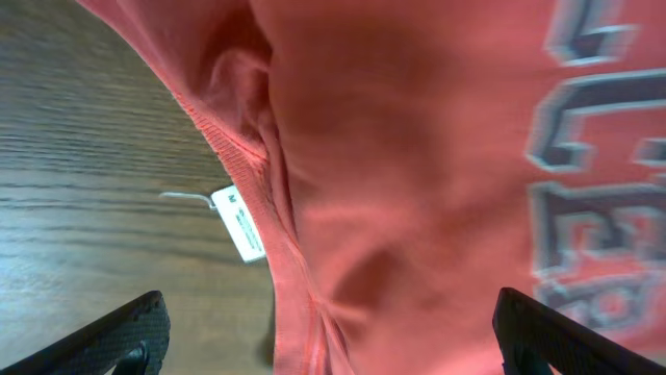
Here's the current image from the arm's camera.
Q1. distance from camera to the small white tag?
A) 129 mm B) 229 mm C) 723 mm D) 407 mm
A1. A

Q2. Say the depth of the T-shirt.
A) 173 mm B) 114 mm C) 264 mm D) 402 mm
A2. B

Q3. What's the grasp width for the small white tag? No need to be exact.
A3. 11 mm.

